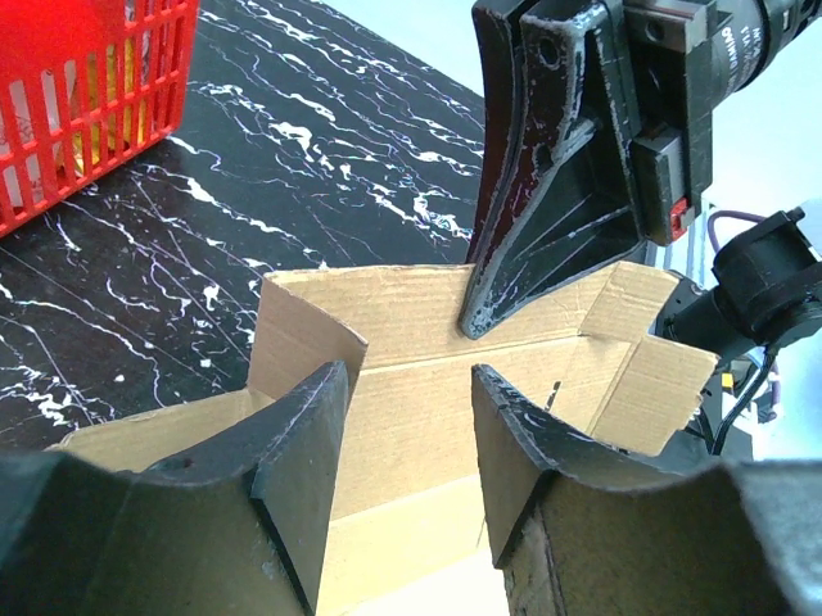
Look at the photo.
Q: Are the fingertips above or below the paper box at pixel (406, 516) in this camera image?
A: above
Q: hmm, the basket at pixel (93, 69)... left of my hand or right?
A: left
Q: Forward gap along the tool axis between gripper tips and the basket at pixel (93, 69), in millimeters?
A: 222
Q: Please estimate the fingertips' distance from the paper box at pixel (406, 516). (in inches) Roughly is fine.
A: 5
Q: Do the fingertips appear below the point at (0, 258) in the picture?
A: yes
